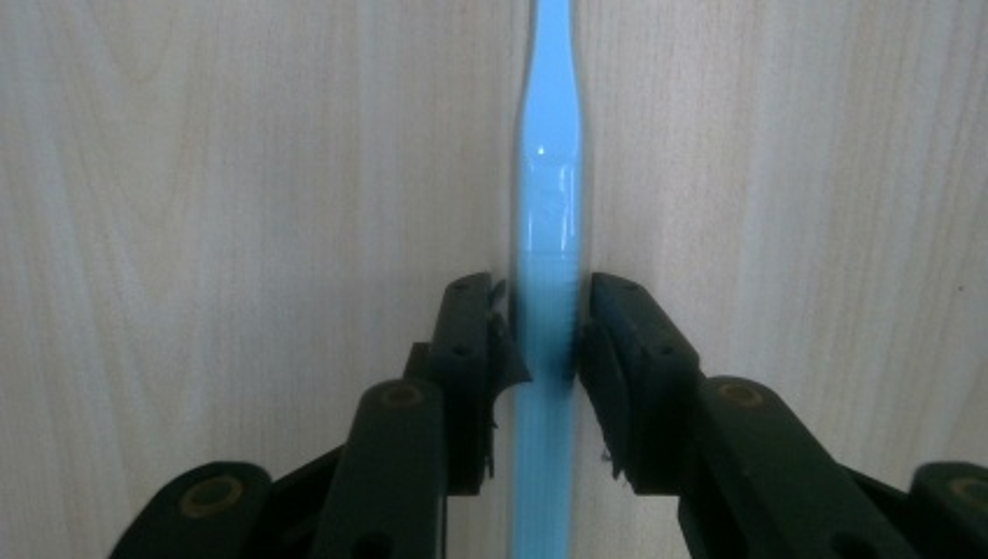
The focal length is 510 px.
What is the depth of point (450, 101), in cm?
10.5
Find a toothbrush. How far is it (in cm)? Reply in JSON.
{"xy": [548, 210], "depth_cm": 9.5}
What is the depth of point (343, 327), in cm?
11.6
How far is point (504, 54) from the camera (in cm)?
10.2
